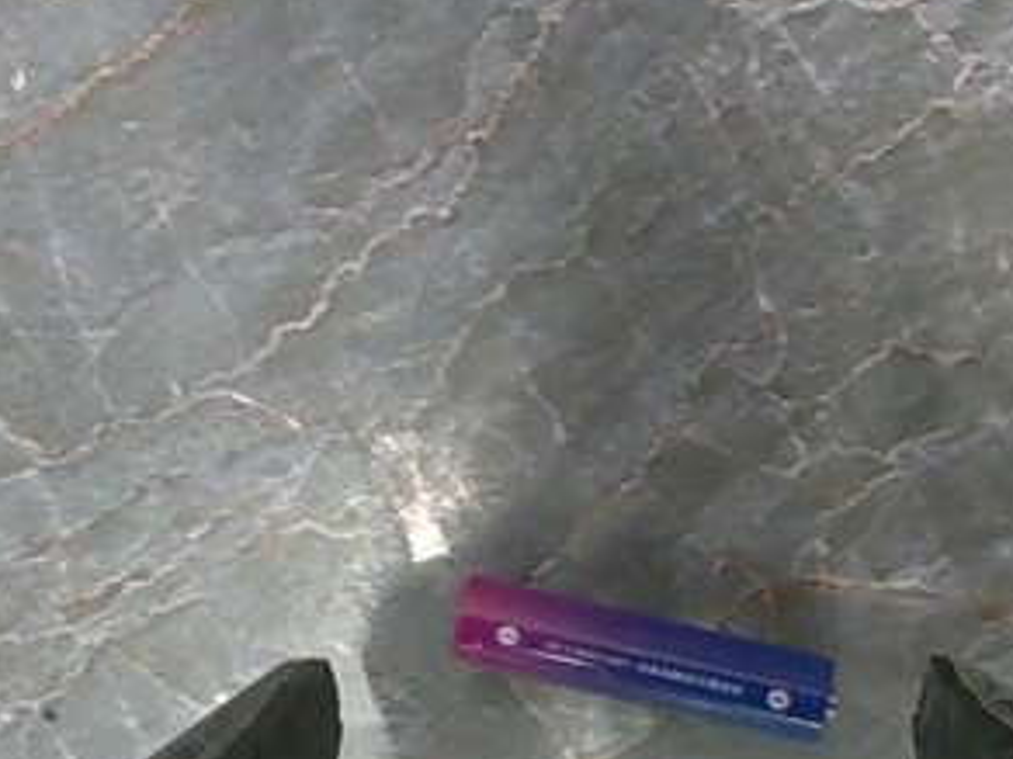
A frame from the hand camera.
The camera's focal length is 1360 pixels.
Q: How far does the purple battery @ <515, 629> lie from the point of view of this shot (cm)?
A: 15.3
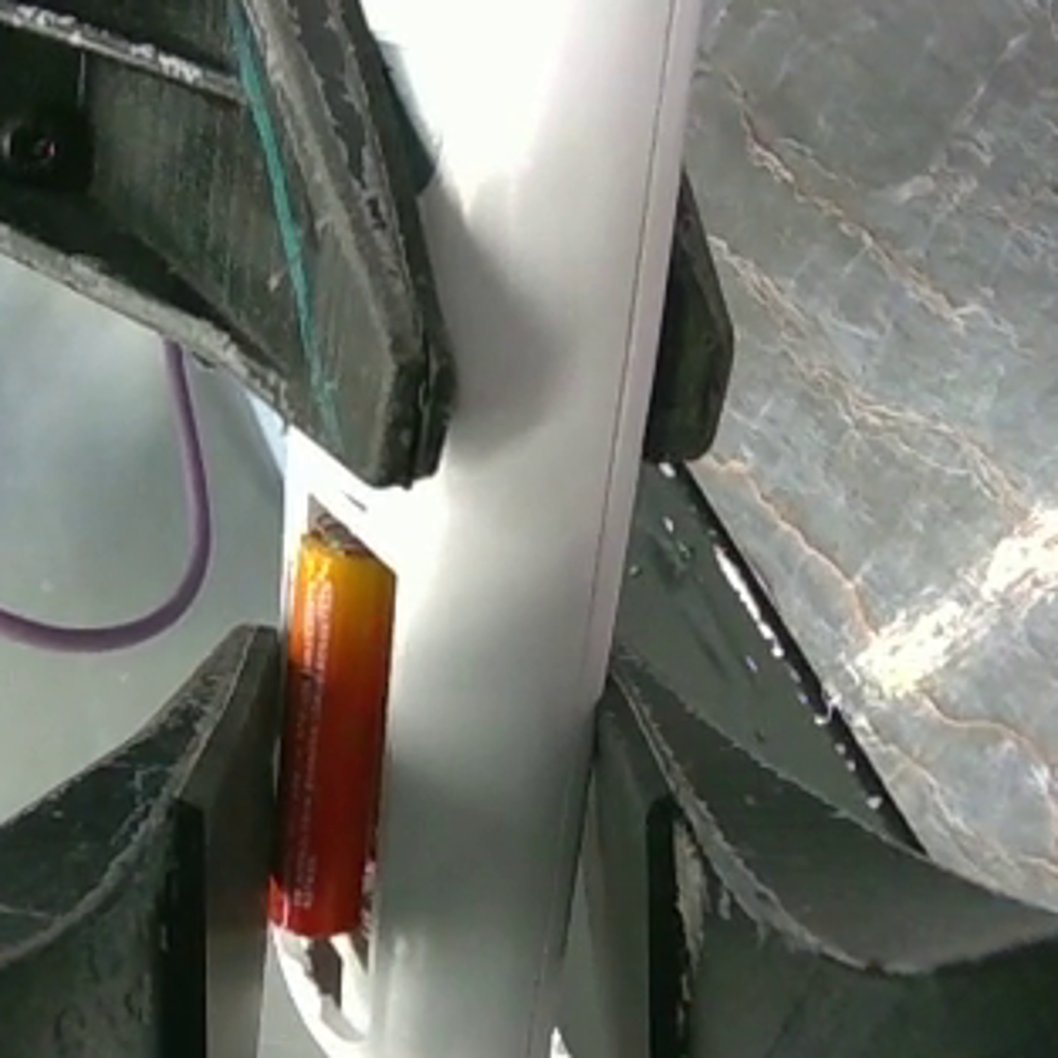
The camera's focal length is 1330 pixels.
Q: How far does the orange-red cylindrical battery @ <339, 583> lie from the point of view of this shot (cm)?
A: 12.4
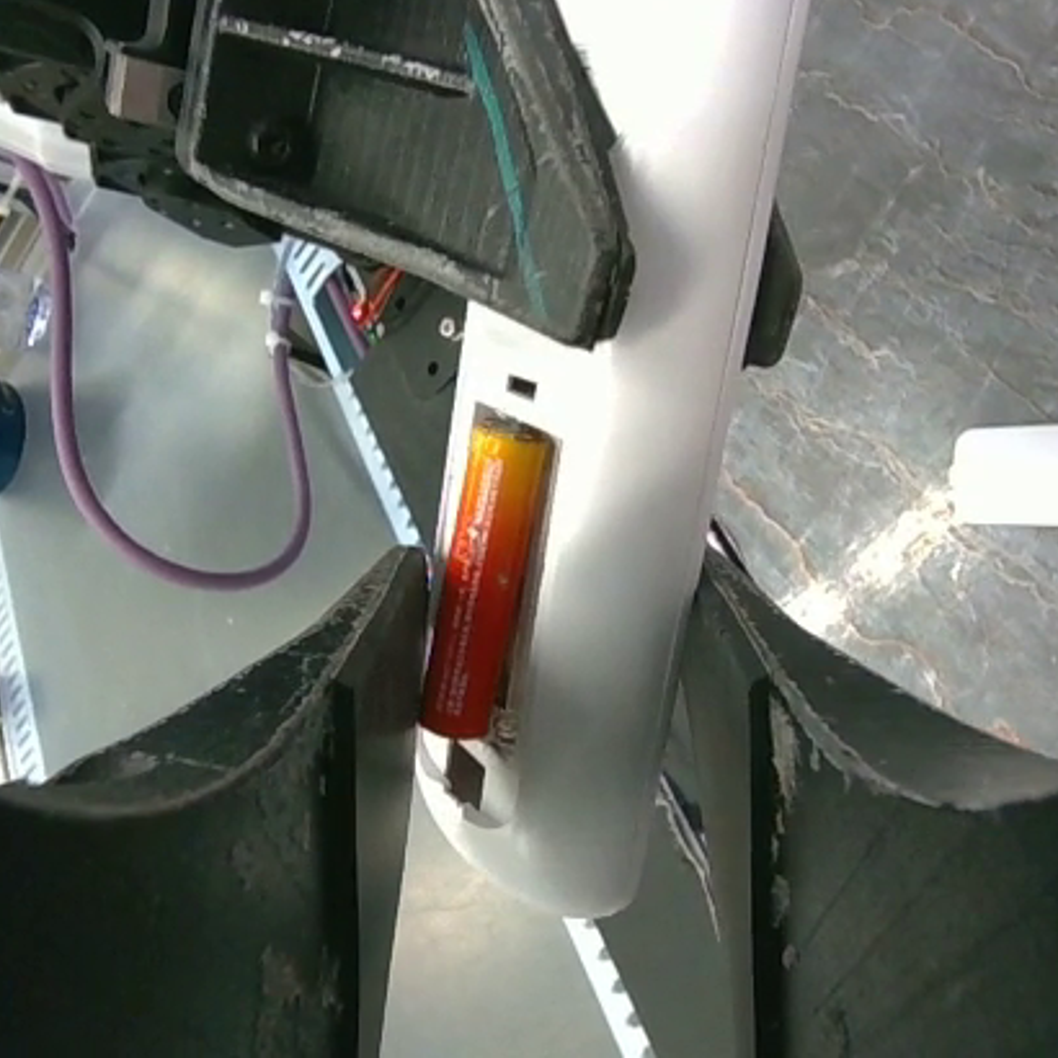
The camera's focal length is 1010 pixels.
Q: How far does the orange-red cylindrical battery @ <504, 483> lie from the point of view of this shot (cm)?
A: 12.9
